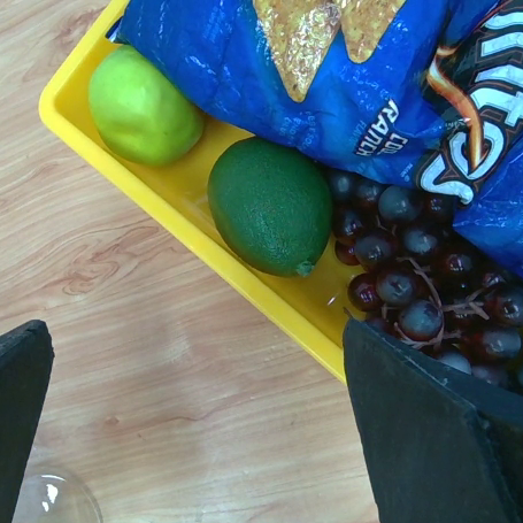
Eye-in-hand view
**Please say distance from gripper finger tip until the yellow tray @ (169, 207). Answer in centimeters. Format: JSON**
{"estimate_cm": 13.1}

